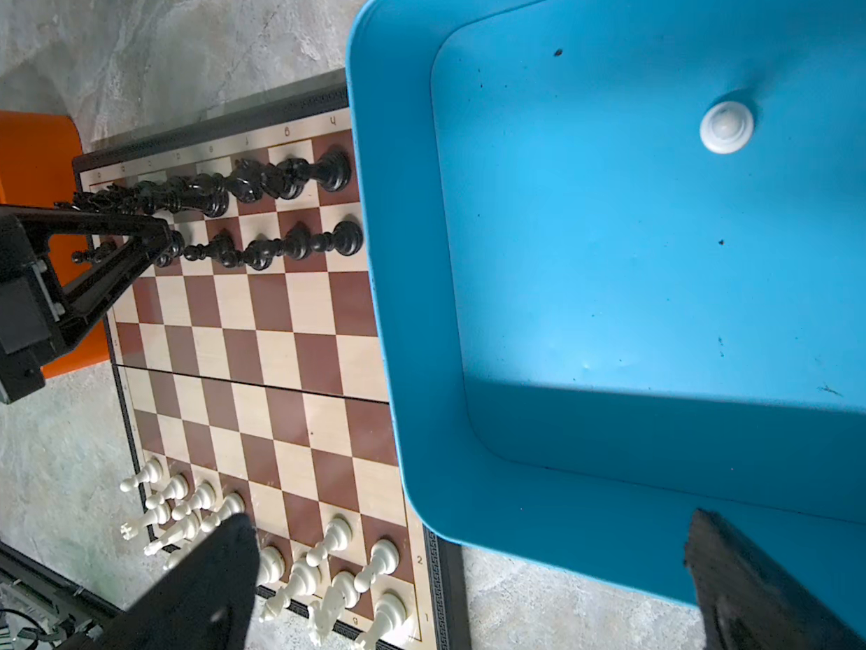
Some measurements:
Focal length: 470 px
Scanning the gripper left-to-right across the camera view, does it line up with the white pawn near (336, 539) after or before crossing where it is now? before
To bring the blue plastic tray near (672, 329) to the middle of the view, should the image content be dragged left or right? left
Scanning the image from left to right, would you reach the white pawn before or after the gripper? before
